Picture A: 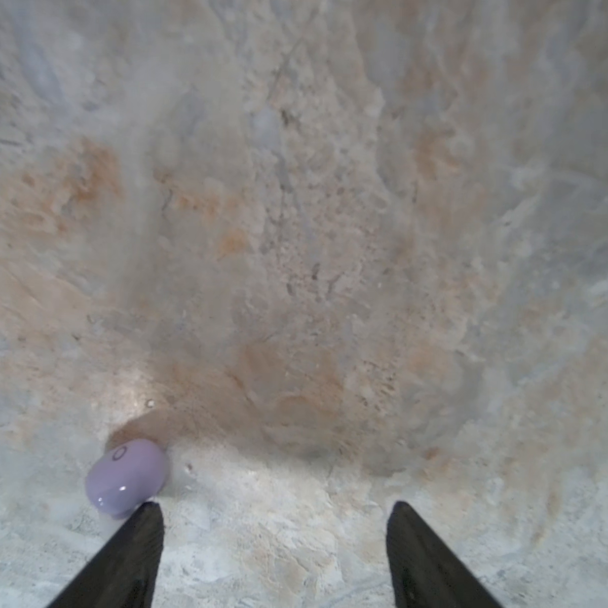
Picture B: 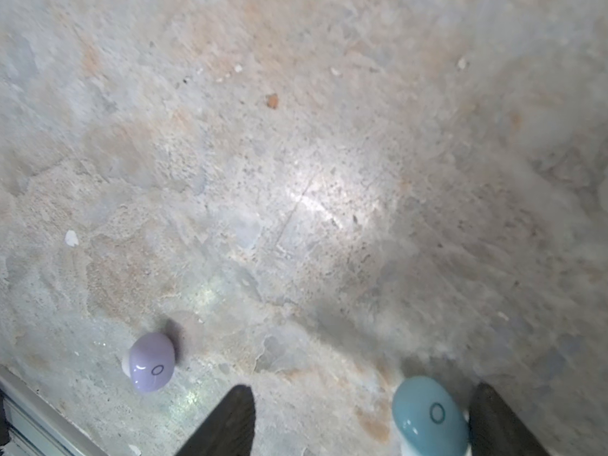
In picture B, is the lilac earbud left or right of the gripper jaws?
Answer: left
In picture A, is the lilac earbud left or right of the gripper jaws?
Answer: left
